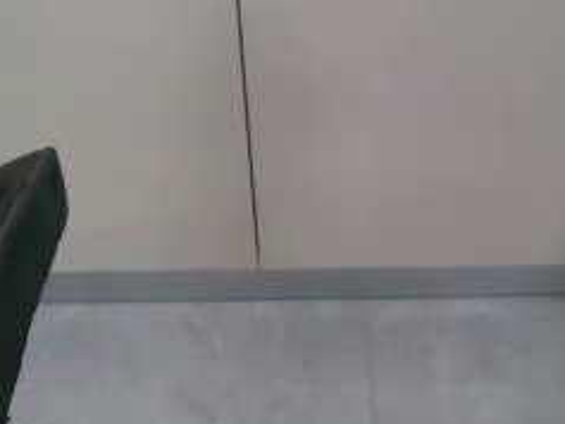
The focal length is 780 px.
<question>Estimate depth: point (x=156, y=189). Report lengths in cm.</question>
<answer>Point (x=156, y=189) sits about 80.5 cm away.</answer>
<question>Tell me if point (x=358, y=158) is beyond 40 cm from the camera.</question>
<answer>yes</answer>
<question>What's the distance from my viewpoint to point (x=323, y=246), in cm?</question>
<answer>It's about 86.7 cm away.</answer>
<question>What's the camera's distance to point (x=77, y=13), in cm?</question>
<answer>About 65.9 cm from the camera.</answer>
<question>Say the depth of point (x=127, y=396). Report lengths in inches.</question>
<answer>Somewhere near 36.4 in.</answer>
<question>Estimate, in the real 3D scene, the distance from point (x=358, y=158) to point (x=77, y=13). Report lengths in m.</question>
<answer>I'd say 0.297 m.</answer>
